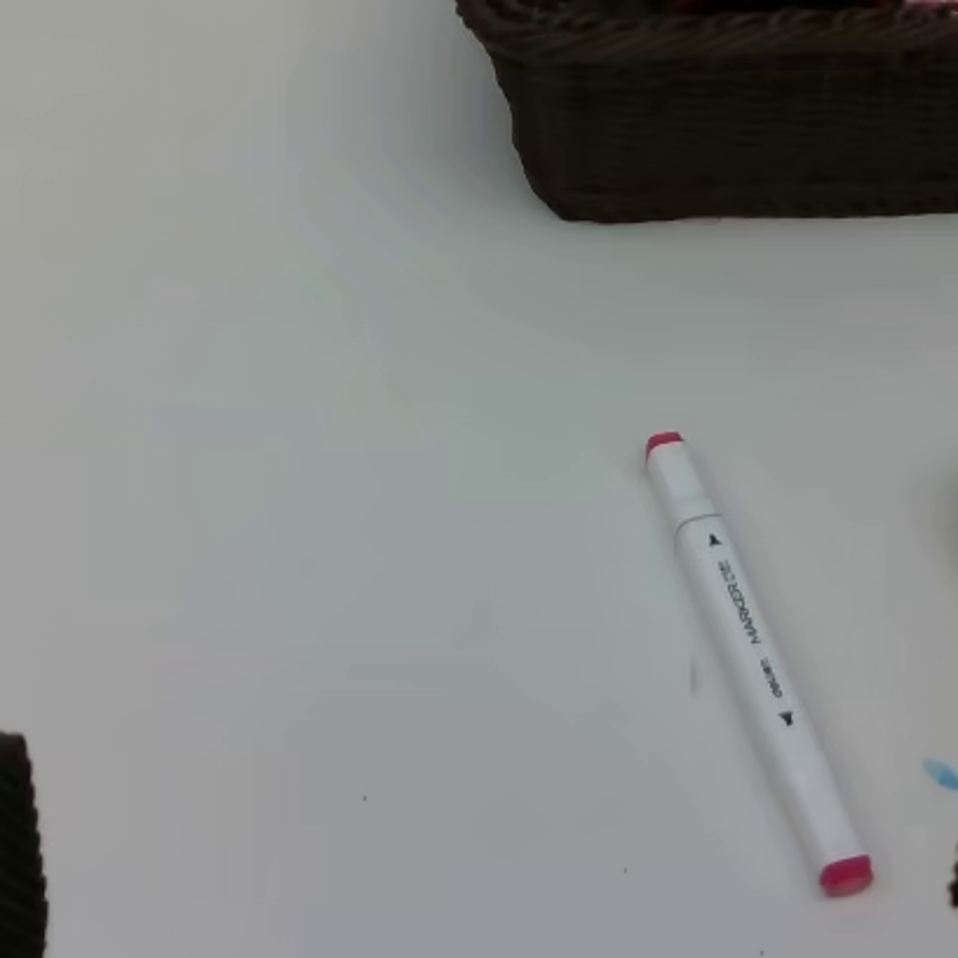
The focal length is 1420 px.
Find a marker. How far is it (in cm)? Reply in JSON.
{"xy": [752, 656], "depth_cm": 41.9}
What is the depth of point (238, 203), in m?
0.559
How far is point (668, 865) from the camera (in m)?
0.387
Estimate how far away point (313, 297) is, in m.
0.526
